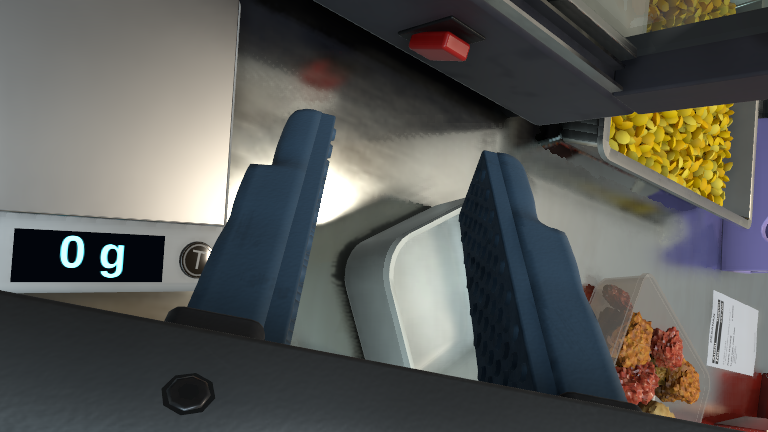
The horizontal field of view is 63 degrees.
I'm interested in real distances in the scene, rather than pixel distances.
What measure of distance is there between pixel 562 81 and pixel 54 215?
25.8 centimetres

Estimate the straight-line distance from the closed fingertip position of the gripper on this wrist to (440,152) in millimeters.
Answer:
231

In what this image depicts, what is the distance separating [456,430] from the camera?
0.062m

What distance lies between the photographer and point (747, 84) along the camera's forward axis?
1.023 feet

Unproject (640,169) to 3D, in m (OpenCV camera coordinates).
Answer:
(0.190, -0.034, 0.464)

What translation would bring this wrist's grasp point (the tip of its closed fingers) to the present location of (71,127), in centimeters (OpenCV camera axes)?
(-11.2, -1.9, 6.6)

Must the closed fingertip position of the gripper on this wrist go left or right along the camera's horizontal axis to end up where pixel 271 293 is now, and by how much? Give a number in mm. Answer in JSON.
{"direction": "left", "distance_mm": 20}

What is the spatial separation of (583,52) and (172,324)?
0.312 meters

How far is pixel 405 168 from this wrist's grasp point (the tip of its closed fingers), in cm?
20.7

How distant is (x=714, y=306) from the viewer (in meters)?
0.688

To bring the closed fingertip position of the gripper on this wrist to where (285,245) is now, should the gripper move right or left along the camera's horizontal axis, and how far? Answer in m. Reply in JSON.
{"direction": "left", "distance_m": 0.020}

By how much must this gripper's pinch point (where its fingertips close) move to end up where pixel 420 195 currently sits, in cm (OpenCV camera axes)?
(1.7, 0.0, 21.5)

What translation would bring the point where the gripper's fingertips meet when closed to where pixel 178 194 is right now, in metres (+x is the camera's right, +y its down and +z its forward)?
(-0.084, 0.003, 0.093)

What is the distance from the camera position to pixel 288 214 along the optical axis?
107 millimetres

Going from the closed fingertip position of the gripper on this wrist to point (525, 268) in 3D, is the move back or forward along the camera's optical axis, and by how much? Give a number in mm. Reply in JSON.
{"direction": "back", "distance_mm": 41}

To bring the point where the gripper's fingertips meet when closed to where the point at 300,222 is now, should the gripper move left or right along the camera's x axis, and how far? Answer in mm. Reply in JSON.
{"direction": "left", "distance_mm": 18}

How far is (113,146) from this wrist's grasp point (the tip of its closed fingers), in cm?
12.8

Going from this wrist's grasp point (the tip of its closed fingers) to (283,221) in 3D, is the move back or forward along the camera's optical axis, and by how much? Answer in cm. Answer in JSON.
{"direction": "back", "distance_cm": 4.7}

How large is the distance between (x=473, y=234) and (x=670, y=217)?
0.536 meters

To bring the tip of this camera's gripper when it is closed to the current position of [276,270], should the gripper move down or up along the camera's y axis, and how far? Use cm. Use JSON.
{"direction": "down", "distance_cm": 2.0}
